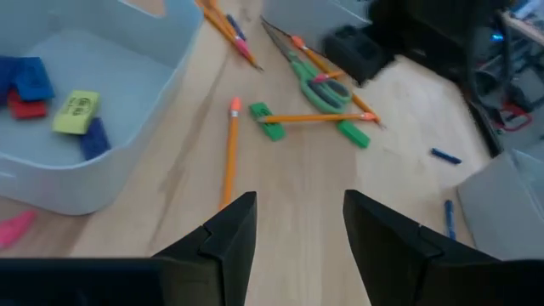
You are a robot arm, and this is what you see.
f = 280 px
Planning a pinch grasp on the yellow eraser at column 74, row 116: how wide is it in centimeters? Just the number.
Answer: 2.3
Please determine how far apart the red eraser at column 25, row 110 and the pencil at column 236, row 103 are. Use centimeters. Just the number.
Answer: 17.8
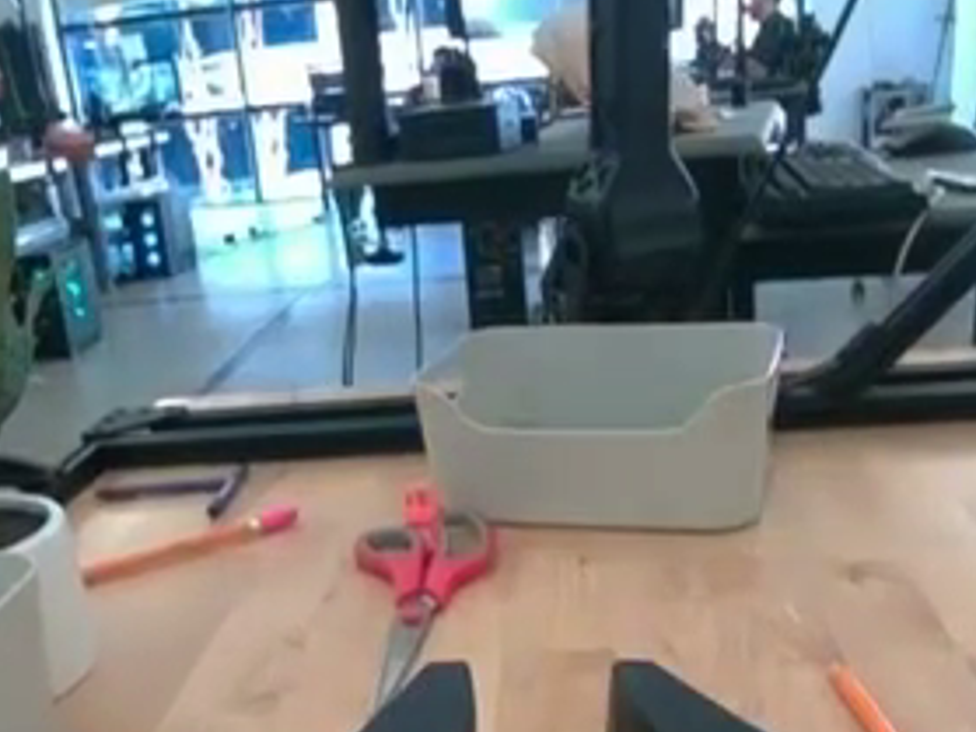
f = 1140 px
Planning a pinch grasp on the light-grey plastic bin at column 652, row 457: how wide is it in centimeters? Just the number.
Answer: 17.7
